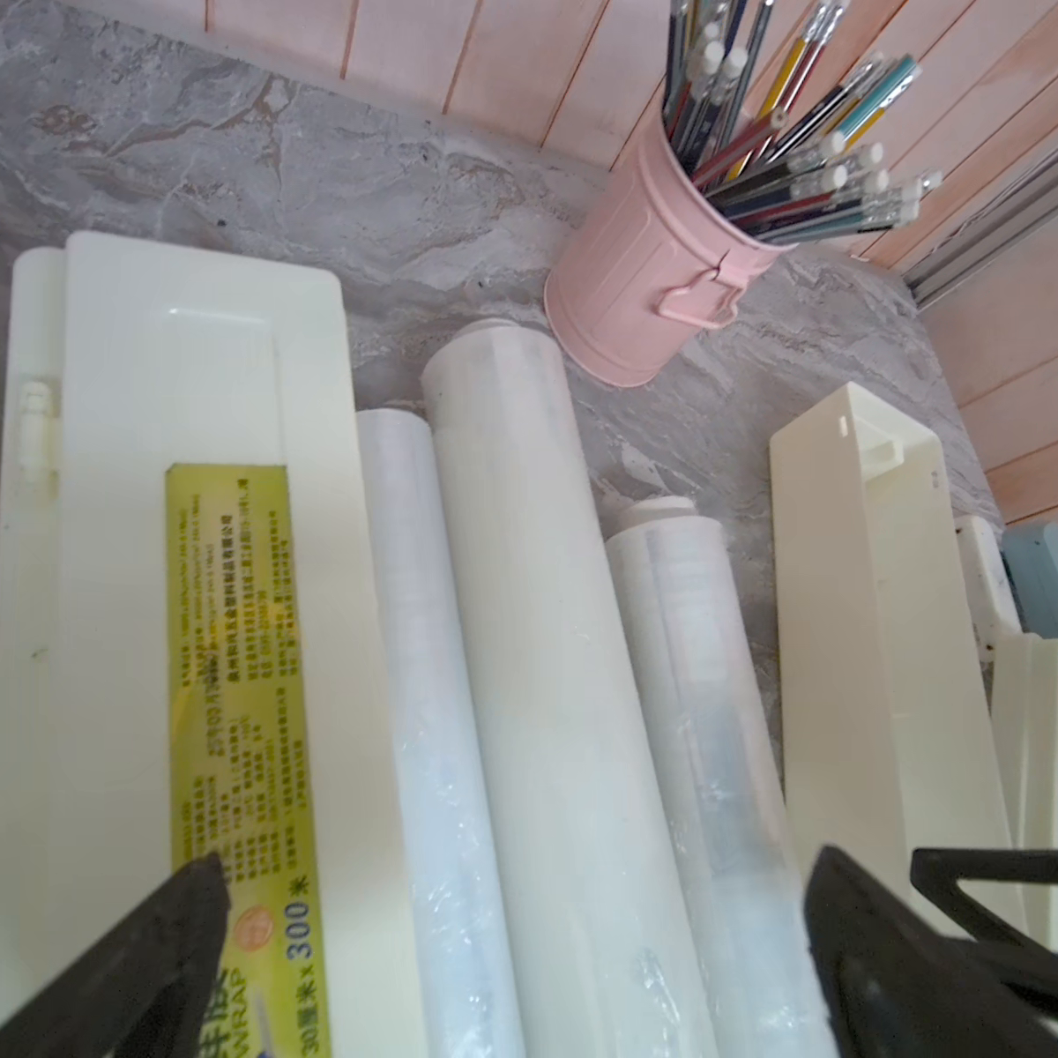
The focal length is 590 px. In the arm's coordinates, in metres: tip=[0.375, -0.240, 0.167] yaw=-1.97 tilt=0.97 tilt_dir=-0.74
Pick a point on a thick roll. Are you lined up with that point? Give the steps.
Thick roll: pixel (525, 595)
Spot straight below the gripper: (401, 859)
Error right in the picture: about 0.052 m
Error up in the picture: about 0.083 m
Picture right, in the arm's axes = (cos(yaw), sin(yaw)) = (cos(-1.97), sin(-1.97)) = (-0.389, -0.921)
Picture up, in the arm's axes = (-sin(yaw), cos(yaw)) = (0.921, -0.389)
Move = error right * picture right + error up * picture up = 0.052 * (-0.389, -0.921) + 0.083 * (0.921, -0.389) = (0.056, -0.080) m
Target = tip + move = (0.375, -0.240) + (0.056, -0.080) = (0.431, -0.320) m
Length of the move = sqrt(0.056^2 + (-0.080)^2) = 0.098 m
Lined up (within 0.02 m)? 0.098 >= 0.02, so no
